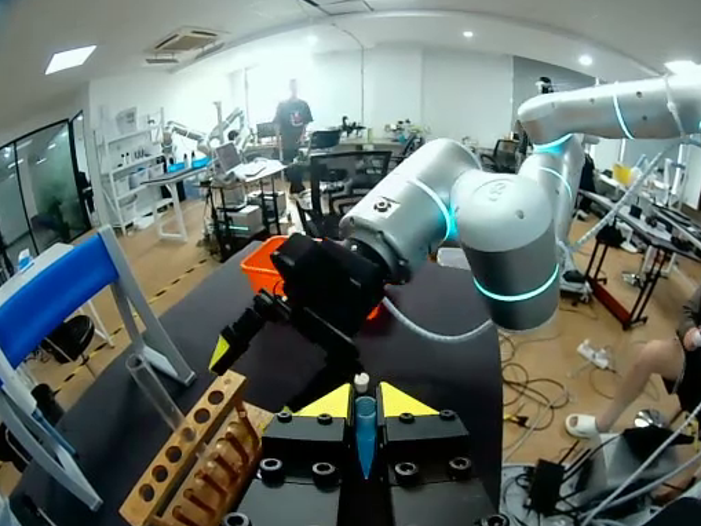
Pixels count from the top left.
[request] How far does the surface at 274,39 lie from the point of view of this shot in metres?
[reply] 3.32 metres
[request] Of the two, the surface at 227,265 and the surface at 442,66, which one is farther back?
[reply] the surface at 442,66
[request] Where along the depth axis is the surface at 138,438, counting from the camera in metres?
[reply] 0.29 metres
[request] Which is further off, the surface at 181,94 or the surface at 167,249?
[reply] the surface at 181,94
[request] The surface at 570,311: more than 3.1 metres from the lens or not?
[reply] no
[request] How much is the distance from the surface at 167,249 to the surface at 570,311 in metres?
[reply] 3.77 metres
